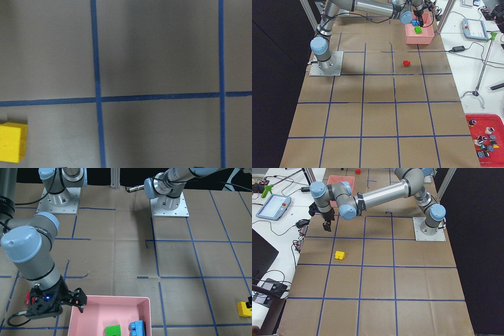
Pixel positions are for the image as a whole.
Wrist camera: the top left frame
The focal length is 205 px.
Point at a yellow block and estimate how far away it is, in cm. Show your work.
Location: (9, 142)
Edge pixels: (6, 161), (8, 121)
Span in pixels = √((8 − 6)² + (161 − 121)²) = 40 px
Actual span ≈ 6.9 cm
Distance from the camera = focal length × actual span / span in pixels = 205 × 6.9 / 40 = 35.4 cm
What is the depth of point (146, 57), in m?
0.372
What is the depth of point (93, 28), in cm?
36.3
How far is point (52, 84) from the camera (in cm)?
37.1
